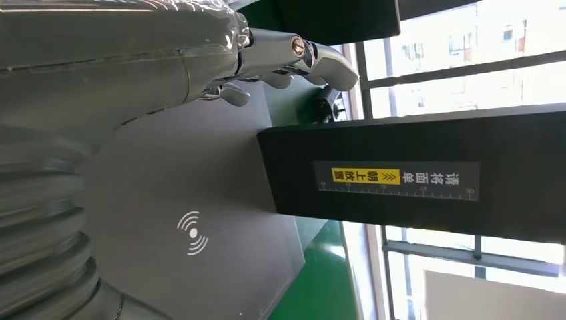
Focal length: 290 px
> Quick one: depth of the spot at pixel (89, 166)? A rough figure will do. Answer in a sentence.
In this image, the depth of the spot at pixel (89, 166) is roughly 0.25 meters.
